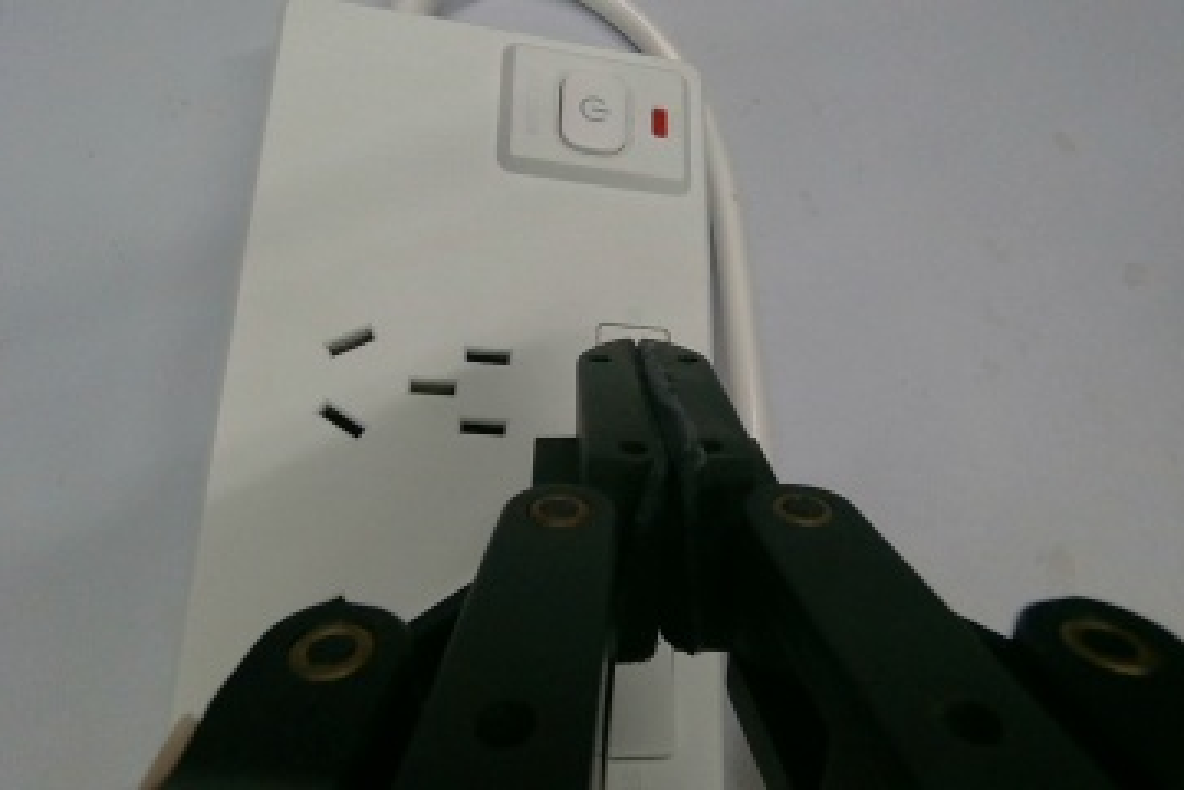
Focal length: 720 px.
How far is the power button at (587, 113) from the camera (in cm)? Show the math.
True span ≈ 1.3 cm
Edges: (560, 113), (626, 113)
Span in the image = 626 - 560 = 66 px
Distance from the camera = focal length * true span / span in the image = 720 * 1.3 / 66 = 14.2 cm
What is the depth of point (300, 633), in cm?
6.1
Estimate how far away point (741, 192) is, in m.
0.17
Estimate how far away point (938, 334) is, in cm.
17.4
